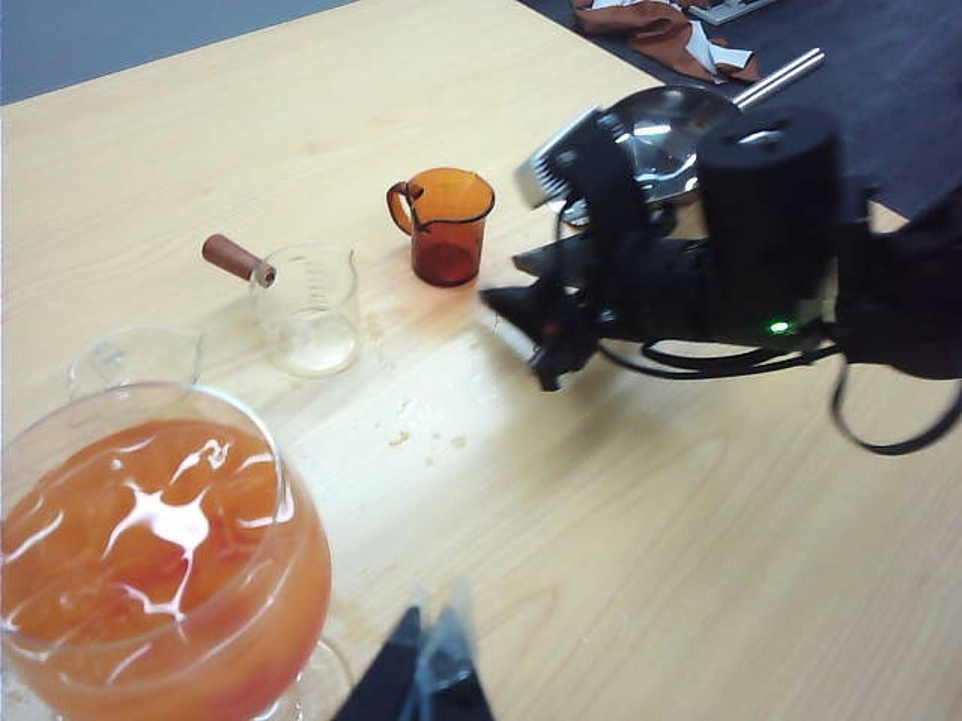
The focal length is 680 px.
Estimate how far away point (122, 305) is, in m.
0.44
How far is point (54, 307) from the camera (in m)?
0.43
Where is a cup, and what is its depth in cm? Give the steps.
Location: (448, 202)
Endpoints: (428, 170), (473, 277)
Span in the image = √((473 − 428)² + (277 − 170)²) = 116 px
Real span ≈ 7.8 cm
Depth = focal length × real span ÷ span in the image = 680 × 7.8 ÷ 116 = 45.7 cm
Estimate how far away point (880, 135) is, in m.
2.16
